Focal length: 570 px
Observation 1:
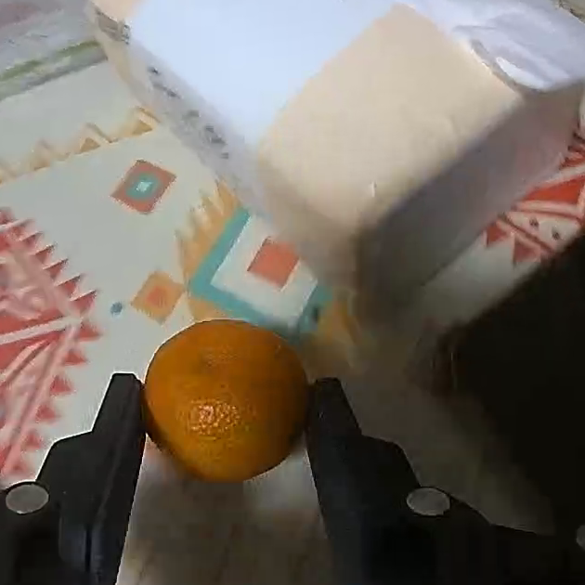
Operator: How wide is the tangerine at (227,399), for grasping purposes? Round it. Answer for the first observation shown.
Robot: about 3 centimeters
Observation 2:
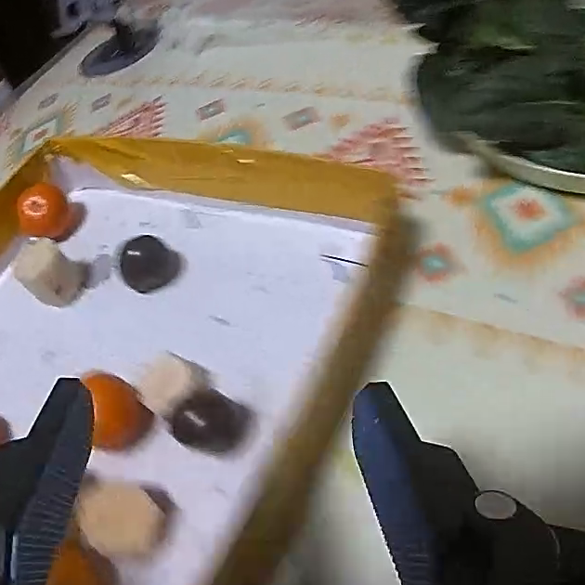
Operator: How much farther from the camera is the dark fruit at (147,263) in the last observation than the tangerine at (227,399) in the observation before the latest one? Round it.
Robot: 17 centimeters
